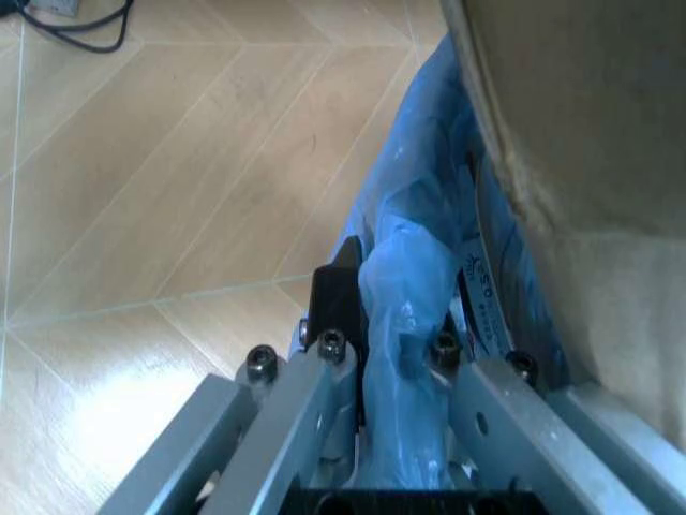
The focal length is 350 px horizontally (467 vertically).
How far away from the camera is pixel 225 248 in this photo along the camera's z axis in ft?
1.89

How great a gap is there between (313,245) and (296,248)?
0.103 feet

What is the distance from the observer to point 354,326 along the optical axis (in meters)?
0.11

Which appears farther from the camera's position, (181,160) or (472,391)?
(181,160)

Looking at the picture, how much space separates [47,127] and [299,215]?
0.42 meters

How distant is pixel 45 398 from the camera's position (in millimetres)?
464

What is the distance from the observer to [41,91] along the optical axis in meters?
0.56

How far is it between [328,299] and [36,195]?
61.9cm

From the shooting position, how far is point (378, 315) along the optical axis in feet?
0.33

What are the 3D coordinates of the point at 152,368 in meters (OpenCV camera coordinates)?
(-0.273, 0.120, 0.504)

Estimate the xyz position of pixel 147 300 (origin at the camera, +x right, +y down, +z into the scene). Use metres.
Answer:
(-0.293, 0.047, 0.525)

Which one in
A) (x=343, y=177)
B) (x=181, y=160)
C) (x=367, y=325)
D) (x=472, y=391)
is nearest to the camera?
(x=472, y=391)

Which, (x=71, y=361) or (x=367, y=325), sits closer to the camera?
(x=367, y=325)

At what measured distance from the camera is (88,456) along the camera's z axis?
45.9 centimetres

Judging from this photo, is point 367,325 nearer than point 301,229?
Yes

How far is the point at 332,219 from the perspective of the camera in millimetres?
642

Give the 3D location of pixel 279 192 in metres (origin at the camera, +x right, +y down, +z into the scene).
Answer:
(-0.108, -0.091, 0.627)

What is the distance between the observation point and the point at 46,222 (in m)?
0.52

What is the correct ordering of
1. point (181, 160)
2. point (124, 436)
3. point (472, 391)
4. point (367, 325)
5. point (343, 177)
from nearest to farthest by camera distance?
1. point (472, 391)
2. point (367, 325)
3. point (124, 436)
4. point (181, 160)
5. point (343, 177)

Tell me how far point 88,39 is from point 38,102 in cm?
12.1

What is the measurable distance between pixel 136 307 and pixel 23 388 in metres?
0.15

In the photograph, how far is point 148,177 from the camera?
57.3 centimetres

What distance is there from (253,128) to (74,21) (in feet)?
1.10
